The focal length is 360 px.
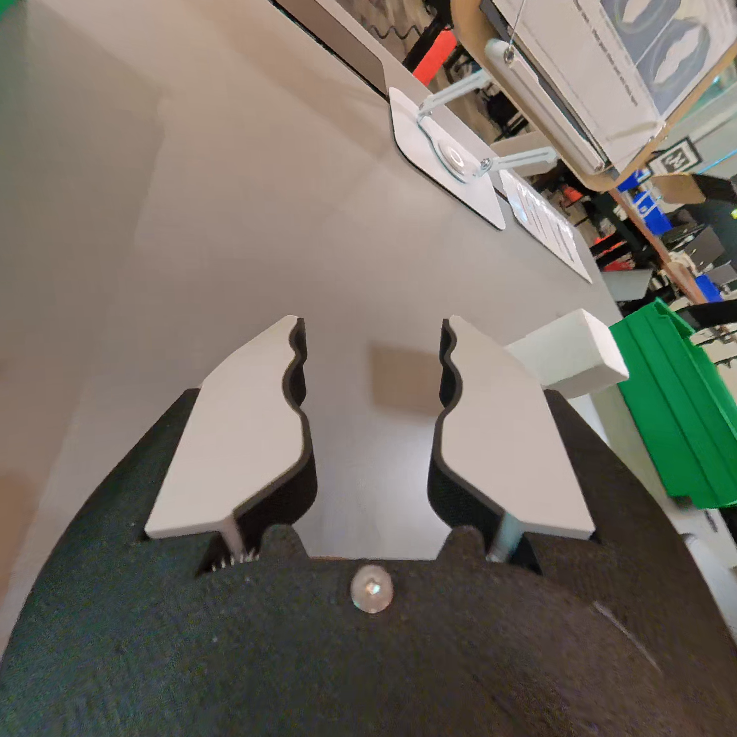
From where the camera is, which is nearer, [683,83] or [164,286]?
[164,286]

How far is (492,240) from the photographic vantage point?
49.0cm

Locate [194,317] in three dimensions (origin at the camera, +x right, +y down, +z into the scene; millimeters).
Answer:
(-88, -27, 182)

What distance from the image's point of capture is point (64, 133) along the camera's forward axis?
0.576 feet

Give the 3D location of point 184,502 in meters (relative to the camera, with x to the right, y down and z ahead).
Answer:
(-0.033, 0.024, 0.068)

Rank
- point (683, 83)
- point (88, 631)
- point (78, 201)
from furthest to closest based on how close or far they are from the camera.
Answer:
1. point (683, 83)
2. point (78, 201)
3. point (88, 631)

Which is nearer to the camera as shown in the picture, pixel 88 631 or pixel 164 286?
pixel 88 631

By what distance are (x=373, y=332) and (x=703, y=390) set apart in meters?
0.50

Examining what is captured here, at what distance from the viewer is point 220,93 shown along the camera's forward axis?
258mm

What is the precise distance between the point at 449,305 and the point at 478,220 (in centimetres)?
22.3

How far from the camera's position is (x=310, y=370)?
21.4cm

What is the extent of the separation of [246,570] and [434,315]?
289 mm

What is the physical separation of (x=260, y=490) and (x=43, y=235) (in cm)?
16.7

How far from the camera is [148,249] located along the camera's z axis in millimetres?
180

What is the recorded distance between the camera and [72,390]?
0.14m

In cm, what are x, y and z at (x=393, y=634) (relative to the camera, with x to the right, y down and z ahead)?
(0.3, 3.4, 4.8)

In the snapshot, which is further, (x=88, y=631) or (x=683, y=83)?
(x=683, y=83)

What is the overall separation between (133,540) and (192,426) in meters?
0.03

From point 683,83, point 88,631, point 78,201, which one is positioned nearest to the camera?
point 88,631

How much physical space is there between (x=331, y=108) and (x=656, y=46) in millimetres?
353

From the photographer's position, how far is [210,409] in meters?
0.09

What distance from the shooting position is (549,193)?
168.88 inches

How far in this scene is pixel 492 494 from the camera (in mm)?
68
